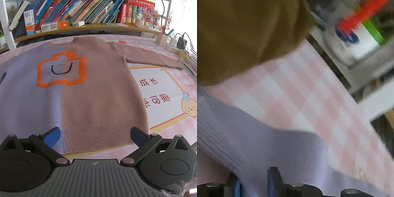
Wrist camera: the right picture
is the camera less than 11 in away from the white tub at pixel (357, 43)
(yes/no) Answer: no
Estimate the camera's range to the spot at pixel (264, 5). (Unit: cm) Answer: 20.0 cm
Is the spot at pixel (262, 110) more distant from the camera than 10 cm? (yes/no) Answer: yes
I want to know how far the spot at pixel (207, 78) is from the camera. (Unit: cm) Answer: 16.7 cm
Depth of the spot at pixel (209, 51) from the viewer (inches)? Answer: 6.3 in
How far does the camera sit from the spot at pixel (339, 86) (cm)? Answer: 41.6 cm
